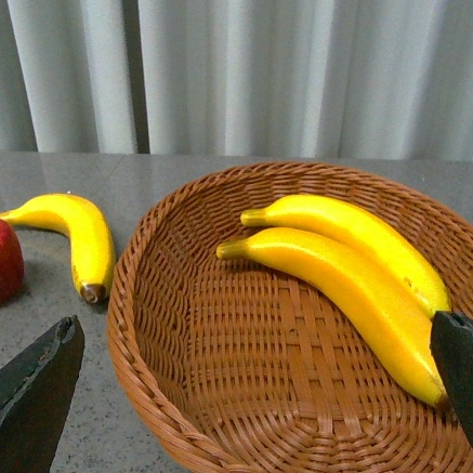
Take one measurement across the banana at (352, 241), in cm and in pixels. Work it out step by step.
Actual size: about 16.3 cm
Edge pixels: (275, 202), (446, 288)
Size in pixels = sqrt((446 - 275)^2 + (288 - 202)^2) = 191 px
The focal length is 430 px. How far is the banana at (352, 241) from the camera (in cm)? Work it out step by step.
Depth = focal length * actual size / size in pixels = 430 * 16.3 / 191 = 36.7 cm
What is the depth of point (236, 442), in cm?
23.2
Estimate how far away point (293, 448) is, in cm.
23.0
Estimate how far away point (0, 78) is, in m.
0.62
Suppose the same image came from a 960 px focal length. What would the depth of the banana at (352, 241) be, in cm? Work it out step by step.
Depth = focal length * actual size / size in pixels = 960 * 16.3 / 191 = 81.9 cm
